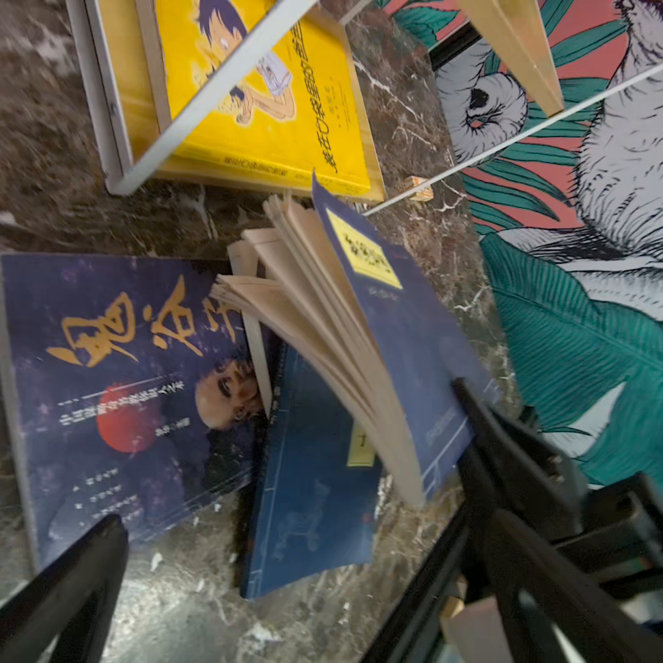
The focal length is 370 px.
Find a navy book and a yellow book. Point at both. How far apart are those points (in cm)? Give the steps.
Navy book: pixel (125, 369), depth ≈ 20.6 cm
Yellow book: pixel (283, 127), depth ≈ 29.3 cm
Offset across the image ≈ 18.6 cm
Depth offset = 29.3 − 20.6 = 8.7 cm
Total distance = √(offset across the image² + depth offset²) = √(18.6² + 8.7²) = 20.5 cm
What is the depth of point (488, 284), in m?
0.73
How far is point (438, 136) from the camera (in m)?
0.70
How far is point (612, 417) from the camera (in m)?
0.71
